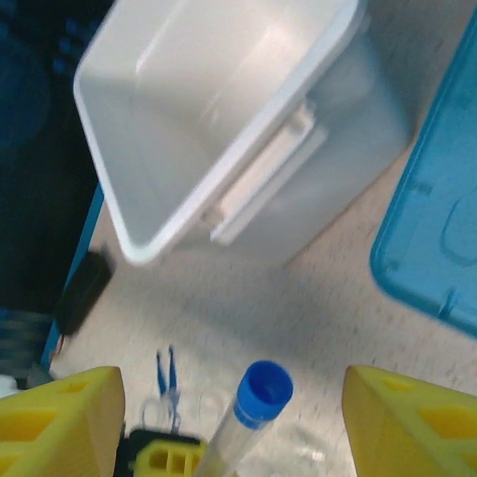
How does the blue cap at x=264, y=391 compare with the blue lid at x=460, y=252 in distance from the camera? Answer closer or farther.
closer
Which way along the image's horizontal axis does the blue cap at x=264, y=391 need to go to meet the blue lid? Reply with left or right.
right
With the blue cap at x=264, y=391 as the fixed target, is the blue lid moved down or up in the image?
down
Does the width of the blue cap at x=264, y=391 exceed 2.7 cm?
nope
